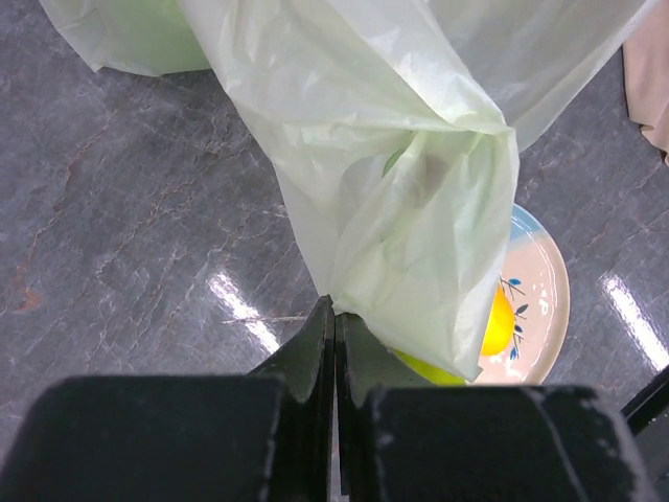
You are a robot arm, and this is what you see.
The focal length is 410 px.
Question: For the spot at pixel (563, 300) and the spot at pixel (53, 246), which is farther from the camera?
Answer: the spot at pixel (563, 300)

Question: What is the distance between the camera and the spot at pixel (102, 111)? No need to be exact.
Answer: around 28 centimeters

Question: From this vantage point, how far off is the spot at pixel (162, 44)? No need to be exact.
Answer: around 28 centimeters

